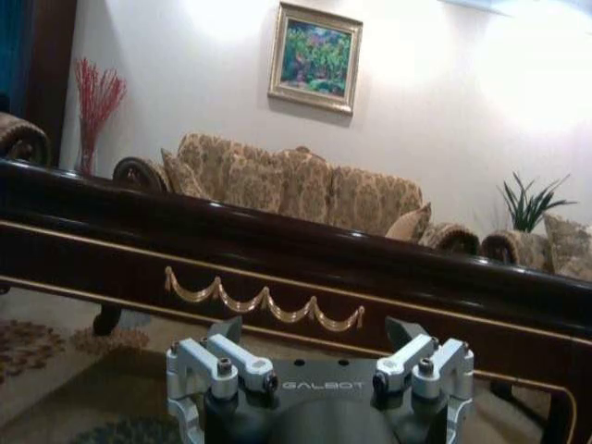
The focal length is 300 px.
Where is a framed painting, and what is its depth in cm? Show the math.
Position in the image: (314, 57)
Edge pixels: (272, 53), (358, 64)
Span in the image = √((358 - 272)² + (64 - 53)²) = 87 px
Real span ≈ 78.9 cm
Distance = focal length · real span / span in the image = 300 · 78.9 / 87 = 272.1 cm
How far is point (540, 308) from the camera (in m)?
0.675
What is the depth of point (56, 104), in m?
2.585
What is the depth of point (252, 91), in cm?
273.1
